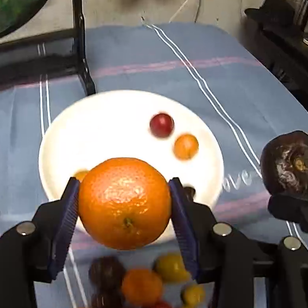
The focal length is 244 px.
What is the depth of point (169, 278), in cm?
22.0
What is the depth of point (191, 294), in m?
0.21
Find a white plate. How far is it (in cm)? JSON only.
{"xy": [107, 115], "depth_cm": 39.6}
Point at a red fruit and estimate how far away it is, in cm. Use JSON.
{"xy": [162, 125], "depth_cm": 36.0}
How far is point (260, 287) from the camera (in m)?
0.21
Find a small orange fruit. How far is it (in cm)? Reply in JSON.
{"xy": [186, 146], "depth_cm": 33.7}
